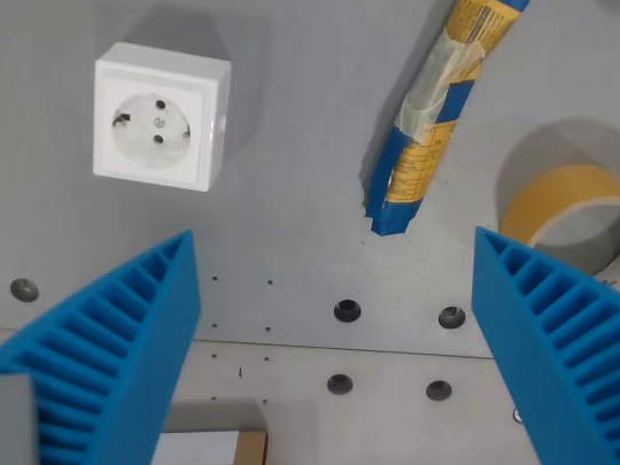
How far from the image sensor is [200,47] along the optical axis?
392 mm

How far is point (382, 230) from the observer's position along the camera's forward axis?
40.1 centimetres

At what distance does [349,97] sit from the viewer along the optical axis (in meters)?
0.402

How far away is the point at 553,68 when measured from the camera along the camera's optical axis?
39.2 centimetres

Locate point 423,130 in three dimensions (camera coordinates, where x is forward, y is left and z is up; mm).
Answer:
(371, -61, 55)

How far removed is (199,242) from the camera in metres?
0.445

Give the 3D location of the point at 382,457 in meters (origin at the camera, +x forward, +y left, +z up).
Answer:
(0.518, -0.055, -0.169)

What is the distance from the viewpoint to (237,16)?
0.385 meters

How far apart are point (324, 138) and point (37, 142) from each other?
0.555ft

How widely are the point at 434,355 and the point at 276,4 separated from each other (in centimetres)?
25.3

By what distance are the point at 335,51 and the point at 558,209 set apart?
0.499 ft

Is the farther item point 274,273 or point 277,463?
point 277,463

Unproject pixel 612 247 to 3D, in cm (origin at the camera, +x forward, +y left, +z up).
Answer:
(43.9, -19.3, -1.0)

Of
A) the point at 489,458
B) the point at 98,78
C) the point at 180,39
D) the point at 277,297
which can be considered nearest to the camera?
the point at 98,78

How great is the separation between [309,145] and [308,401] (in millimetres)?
192

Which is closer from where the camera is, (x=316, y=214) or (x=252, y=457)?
(x=316, y=214)

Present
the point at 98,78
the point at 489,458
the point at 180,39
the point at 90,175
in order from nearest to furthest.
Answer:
the point at 98,78
the point at 180,39
the point at 90,175
the point at 489,458

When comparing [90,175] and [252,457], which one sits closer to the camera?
[90,175]

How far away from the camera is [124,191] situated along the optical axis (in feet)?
1.414

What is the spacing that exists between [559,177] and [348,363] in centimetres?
18.8

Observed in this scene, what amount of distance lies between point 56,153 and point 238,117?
11.1 cm

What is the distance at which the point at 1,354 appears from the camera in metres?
0.100

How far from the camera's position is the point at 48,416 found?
96mm
